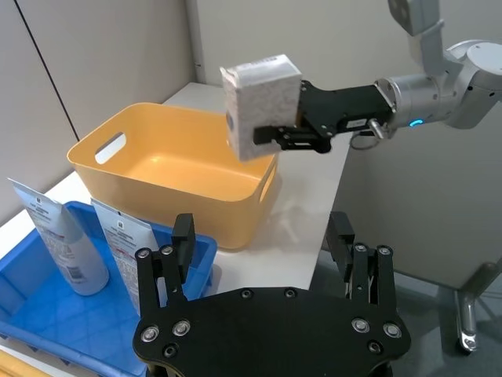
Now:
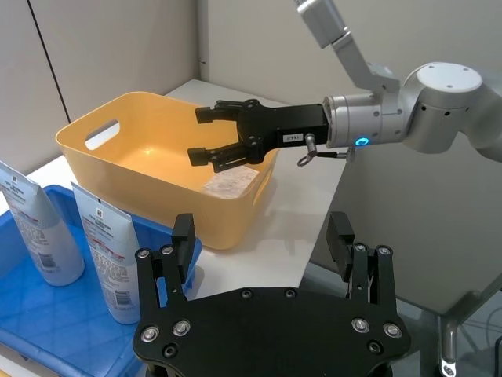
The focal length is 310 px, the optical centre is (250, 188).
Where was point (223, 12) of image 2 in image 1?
[213, 14]
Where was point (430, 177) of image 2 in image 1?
[433, 155]
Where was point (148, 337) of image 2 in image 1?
on the gripper
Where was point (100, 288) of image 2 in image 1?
[127, 294]
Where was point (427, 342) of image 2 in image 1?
[445, 318]
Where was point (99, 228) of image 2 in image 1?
[121, 238]
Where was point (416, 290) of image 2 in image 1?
[431, 267]
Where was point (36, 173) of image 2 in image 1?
[52, 192]
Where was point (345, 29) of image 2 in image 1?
moved
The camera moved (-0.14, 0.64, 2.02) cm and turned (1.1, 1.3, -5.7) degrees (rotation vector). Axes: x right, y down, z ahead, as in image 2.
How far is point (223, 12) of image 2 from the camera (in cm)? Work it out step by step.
Match in image 1: (213, 14)
Lens distortion: small
Corrected for the turn = (213, 14) rotated by (-1.1, -1.3, 5.7) degrees = (223, 18)
Parallax in y = 18 - 12 = 6 px, too small to triangulate
Depth ≈ 82.0 cm
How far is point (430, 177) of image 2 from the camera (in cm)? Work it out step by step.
Match in image 1: (433, 155)
Lens distortion: small
Corrected for the turn = (433, 155) rotated by (-1.1, -1.3, 5.7) degrees = (425, 179)
Parallax in x = 425 - 430 = -5 px, too small to triangulate
Depth ≈ 89.7 cm
